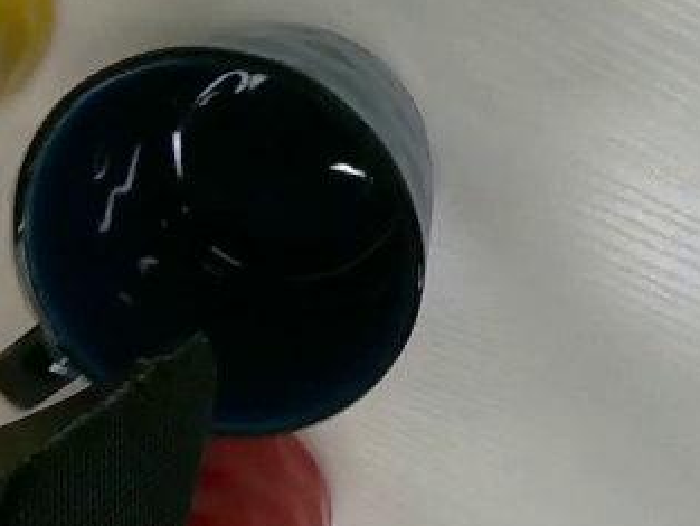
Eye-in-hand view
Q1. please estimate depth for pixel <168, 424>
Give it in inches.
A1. Around 5.2 in.

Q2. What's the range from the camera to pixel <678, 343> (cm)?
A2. Around 27.5 cm.

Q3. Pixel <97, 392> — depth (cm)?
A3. Around 12.1 cm.

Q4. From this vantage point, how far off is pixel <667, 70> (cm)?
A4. Around 24.4 cm.

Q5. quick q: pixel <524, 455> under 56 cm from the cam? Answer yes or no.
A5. Yes.

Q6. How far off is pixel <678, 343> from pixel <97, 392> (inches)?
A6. Around 8.2 in.

